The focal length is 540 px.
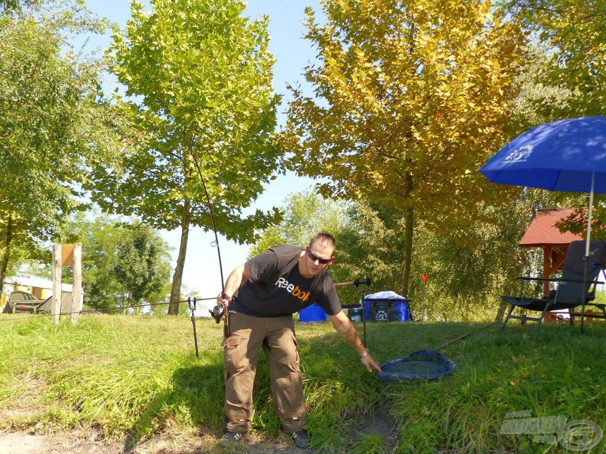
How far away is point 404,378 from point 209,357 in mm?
2645

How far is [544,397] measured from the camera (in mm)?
4805

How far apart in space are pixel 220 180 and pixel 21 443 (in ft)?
38.2

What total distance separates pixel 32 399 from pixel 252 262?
12.4 feet

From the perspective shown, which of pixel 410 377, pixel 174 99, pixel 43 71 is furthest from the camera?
pixel 174 99

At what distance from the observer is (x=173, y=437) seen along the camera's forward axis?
19.0 feet

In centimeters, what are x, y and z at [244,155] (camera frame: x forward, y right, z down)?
(1750, -190, -233)

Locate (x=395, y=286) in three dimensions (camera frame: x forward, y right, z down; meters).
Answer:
(31.86, 5.44, 3.54)

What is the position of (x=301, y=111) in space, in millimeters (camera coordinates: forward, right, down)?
(14688, -45, -3151)

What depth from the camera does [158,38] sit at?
53.8 ft

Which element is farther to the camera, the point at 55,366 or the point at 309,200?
the point at 309,200

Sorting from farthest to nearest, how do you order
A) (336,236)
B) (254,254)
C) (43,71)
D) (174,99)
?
(254,254), (336,236), (174,99), (43,71)

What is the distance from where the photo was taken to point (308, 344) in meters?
7.44

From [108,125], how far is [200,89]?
9.37ft

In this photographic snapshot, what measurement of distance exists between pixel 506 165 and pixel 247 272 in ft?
11.6

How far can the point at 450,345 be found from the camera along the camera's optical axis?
23.1ft

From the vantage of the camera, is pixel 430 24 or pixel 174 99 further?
pixel 174 99

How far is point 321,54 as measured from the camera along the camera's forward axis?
594 inches

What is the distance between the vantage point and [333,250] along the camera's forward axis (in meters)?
5.10

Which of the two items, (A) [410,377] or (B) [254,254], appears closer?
(A) [410,377]

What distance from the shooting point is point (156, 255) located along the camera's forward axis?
133ft

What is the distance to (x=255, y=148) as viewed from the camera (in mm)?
17516

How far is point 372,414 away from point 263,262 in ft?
6.54
